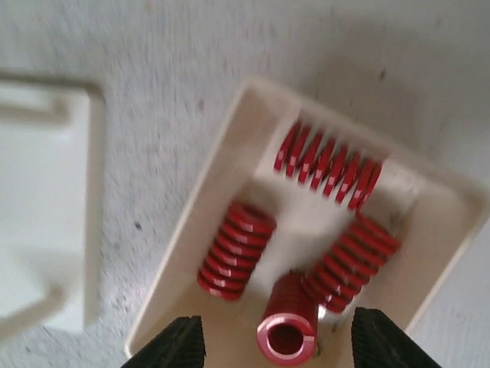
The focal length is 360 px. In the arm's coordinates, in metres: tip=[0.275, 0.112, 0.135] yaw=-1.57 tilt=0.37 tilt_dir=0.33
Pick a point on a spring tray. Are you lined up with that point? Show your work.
Spring tray: at (462, 208)
Spot straight below the gripper: (299, 235)
Offset right in the picture: about 0.074 m
Offset up in the picture: about 0.025 m
Picture right, in the arm's axes = (cos(yaw), sin(yaw)) = (cos(-1.57), sin(-1.57)) = (0.001, -1.000)
Picture up, in the arm's axes = (-sin(yaw), cos(yaw)) = (1.000, 0.001)
Move = offset right * picture right + offset up * picture up = 0.074 * (0.001, -1.000) + 0.025 * (1.000, 0.001) = (0.025, -0.074) m
New position = tip + move = (0.275, 0.112) + (0.025, -0.074) = (0.300, 0.038) m
Length of the move = sqrt(0.025^2 + (-0.074)^2) = 0.078 m
Lined up (within 0.02 m)? 0.078 >= 0.02, so no
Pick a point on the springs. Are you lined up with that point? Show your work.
Springs: at (330, 165)
Spot straight below the gripper: (299, 235)
Offset right in the picture: about 0.017 m
Offset up in the picture: about 0.043 m
Picture right, in the arm's axes = (cos(yaw), sin(yaw)) = (cos(-1.57), sin(-1.57)) = (0.001, -1.000)
Picture up, in the arm's axes = (-sin(yaw), cos(yaw)) = (1.000, 0.001)
Move = offset right * picture right + offset up * picture up = 0.017 * (0.001, -1.000) + 0.043 * (1.000, 0.001) = (0.043, -0.017) m
New position = tip + move = (0.275, 0.112) + (0.043, -0.017) = (0.318, 0.095) m
Length of the move = sqrt(0.043^2 + (-0.017)^2) = 0.046 m
Lined up (within 0.02 m)? 0.046 >= 0.02, so no
